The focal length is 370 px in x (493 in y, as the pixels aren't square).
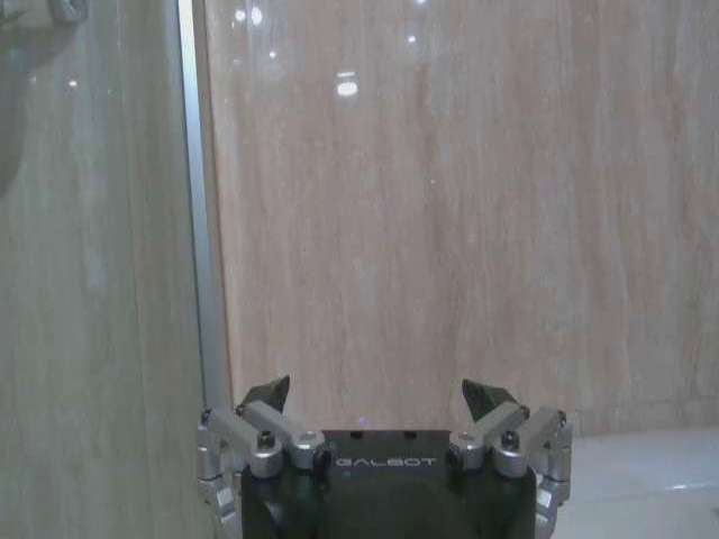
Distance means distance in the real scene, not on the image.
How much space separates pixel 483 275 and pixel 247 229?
369mm

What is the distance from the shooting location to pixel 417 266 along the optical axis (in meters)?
0.56

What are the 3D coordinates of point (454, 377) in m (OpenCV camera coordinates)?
(0.139, 0.119, 0.558)

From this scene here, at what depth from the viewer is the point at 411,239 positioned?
55.8 cm

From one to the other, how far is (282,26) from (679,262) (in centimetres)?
68.1

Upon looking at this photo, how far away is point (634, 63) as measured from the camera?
55.2cm

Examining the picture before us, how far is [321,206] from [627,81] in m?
0.50

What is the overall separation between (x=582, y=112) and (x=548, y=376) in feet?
1.03

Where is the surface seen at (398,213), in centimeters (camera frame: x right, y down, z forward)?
(5.1, -7.2, 55.7)

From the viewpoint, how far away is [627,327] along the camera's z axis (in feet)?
1.85

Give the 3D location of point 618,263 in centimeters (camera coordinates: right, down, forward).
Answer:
(40.0, -1.5, 56.2)

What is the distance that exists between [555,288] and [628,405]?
184mm

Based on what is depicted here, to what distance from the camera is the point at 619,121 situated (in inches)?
21.82

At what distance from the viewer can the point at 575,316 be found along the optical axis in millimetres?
563

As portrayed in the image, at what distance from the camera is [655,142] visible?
0.55 meters

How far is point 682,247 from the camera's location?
1.837 ft

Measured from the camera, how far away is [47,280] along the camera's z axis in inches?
21.71

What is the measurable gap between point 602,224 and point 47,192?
34.22 inches
